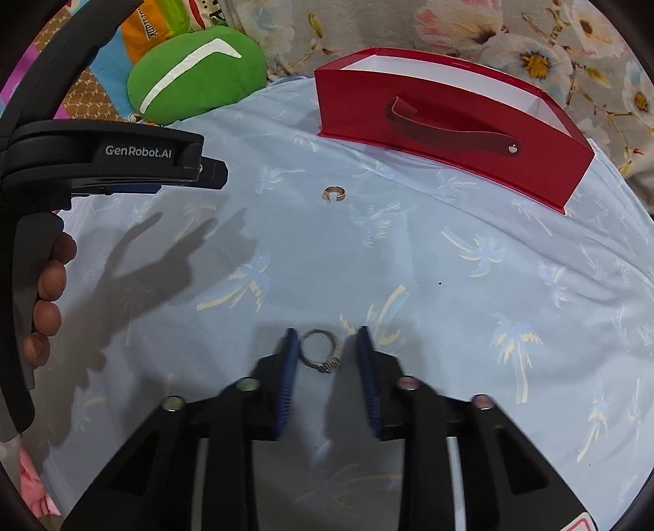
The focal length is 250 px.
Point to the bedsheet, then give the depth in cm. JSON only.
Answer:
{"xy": [408, 265], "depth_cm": 15.5}

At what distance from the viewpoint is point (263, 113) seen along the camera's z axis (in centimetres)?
35.8

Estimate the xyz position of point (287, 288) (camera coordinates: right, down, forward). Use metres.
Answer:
(-0.025, 0.008, 0.148)

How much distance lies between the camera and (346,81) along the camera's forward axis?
213 mm

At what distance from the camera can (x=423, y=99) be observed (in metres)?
0.195

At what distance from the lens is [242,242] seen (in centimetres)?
17.3

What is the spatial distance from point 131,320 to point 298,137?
26.6 centimetres

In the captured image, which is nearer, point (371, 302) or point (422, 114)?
point (371, 302)

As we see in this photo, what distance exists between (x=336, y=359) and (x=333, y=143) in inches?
9.20

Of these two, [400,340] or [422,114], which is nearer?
[400,340]

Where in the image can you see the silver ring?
(321, 351)

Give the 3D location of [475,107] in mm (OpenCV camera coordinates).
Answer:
(141, -161, 174)

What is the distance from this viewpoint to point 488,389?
4.09 inches

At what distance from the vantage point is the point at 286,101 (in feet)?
1.262

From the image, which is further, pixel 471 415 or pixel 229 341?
pixel 229 341

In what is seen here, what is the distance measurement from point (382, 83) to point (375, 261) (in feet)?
0.627

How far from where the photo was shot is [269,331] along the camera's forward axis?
13.2 cm

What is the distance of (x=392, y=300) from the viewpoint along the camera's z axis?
0.140m

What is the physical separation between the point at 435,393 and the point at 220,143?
1.197 feet
